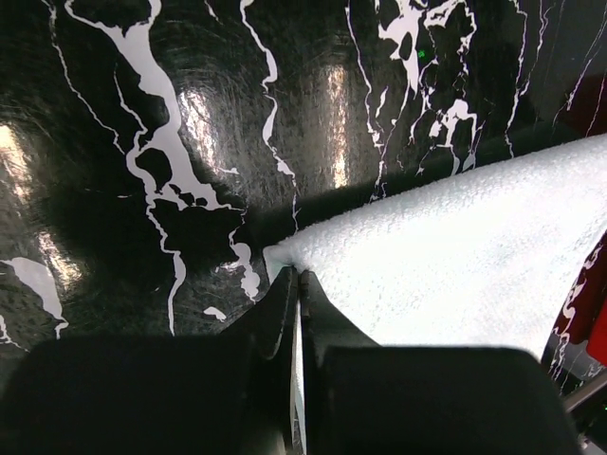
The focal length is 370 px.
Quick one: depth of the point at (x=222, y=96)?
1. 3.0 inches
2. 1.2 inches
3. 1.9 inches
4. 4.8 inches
4. 4.8 inches

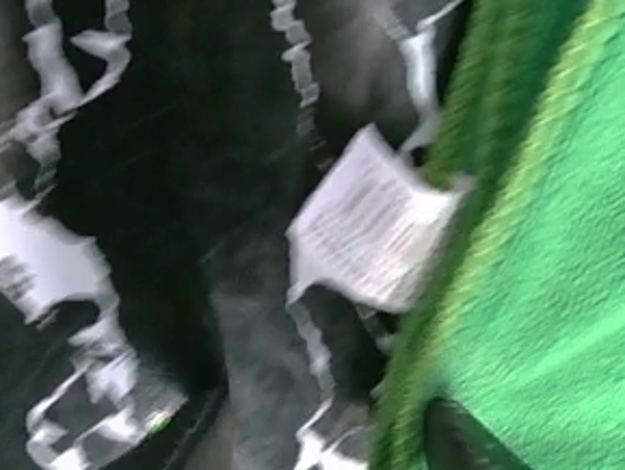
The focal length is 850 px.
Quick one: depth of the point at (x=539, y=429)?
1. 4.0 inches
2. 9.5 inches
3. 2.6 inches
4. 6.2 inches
4. 6.2 inches

